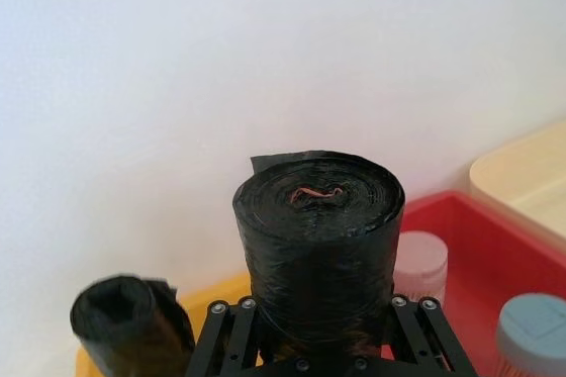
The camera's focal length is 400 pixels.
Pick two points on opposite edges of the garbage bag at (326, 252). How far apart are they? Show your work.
Real size: about 4.8 cm
Edges: (245, 255), (396, 250)
Size in pixels = sqrt((396 - 245)^2 + (255 - 250)^2) = 151 px
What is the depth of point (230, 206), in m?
0.316
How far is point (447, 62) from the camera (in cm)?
37.7
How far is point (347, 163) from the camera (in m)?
0.140
